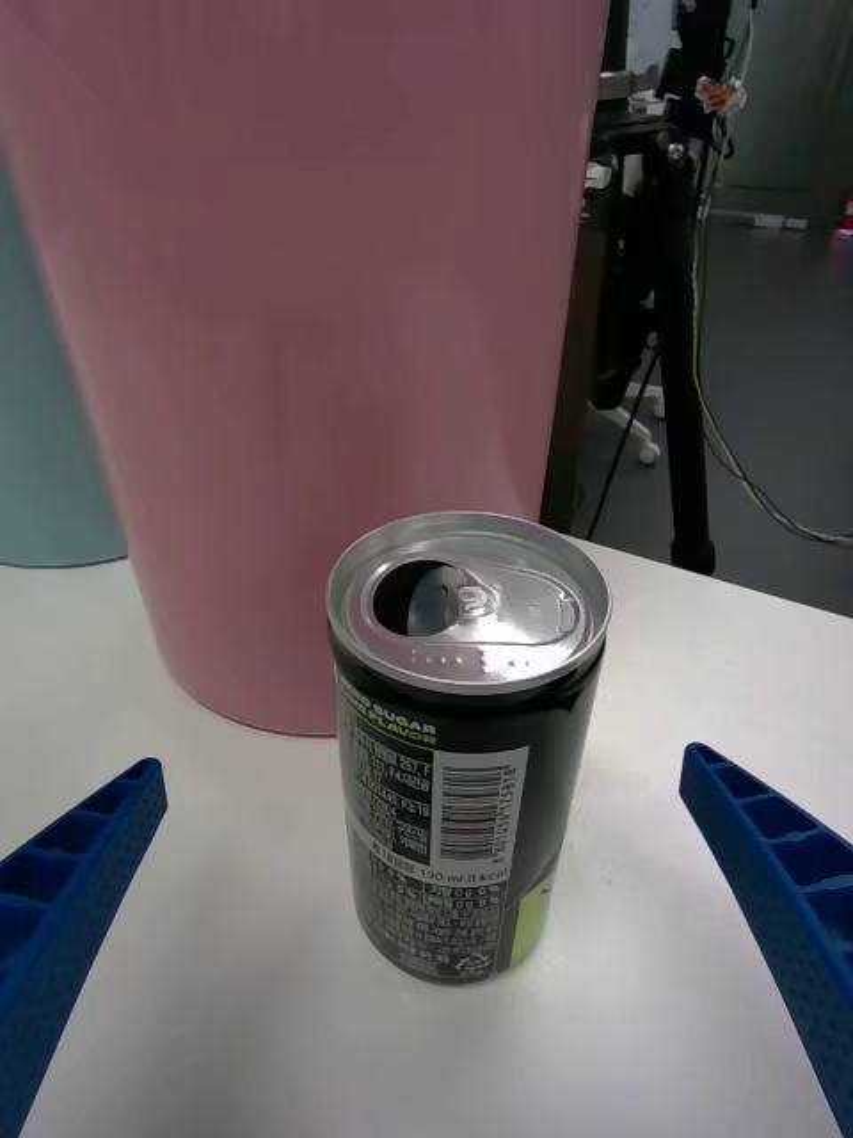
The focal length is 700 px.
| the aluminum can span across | 5 cm |
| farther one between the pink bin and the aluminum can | The pink bin |
